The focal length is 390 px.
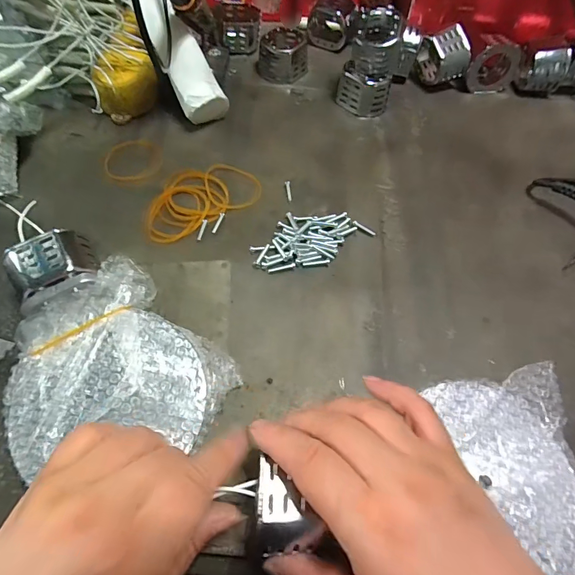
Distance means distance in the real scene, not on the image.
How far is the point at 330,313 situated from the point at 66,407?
0.188 metres

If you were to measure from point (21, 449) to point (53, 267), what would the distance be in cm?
11.3

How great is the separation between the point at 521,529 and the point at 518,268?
20.5 cm

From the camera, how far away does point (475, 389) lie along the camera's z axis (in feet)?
0.829

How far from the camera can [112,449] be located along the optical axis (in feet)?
0.620

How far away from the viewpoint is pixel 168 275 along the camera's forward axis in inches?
12.23

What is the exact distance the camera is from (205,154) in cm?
38.9

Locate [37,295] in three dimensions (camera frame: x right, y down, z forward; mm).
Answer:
(-164, 5, 256)

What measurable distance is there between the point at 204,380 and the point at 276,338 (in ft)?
0.209

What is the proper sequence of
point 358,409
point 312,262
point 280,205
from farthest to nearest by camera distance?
point 280,205 > point 312,262 > point 358,409

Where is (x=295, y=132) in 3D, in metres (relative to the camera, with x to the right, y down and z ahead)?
(0.008, -0.162, 0.409)

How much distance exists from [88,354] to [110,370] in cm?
1.8

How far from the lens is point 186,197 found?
1.170 ft

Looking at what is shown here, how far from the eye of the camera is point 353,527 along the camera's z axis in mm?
160

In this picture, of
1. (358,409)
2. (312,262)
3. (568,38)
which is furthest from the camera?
(568,38)

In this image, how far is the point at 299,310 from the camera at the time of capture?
305mm

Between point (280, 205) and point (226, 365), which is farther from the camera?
point (280, 205)

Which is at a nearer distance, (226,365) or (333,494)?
(333,494)

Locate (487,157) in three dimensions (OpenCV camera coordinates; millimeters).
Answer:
(203, -132, 397)

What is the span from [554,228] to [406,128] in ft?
0.579

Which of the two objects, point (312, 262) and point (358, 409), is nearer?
point (358, 409)

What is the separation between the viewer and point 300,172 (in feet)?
1.246

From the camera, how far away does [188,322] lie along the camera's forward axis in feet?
0.941
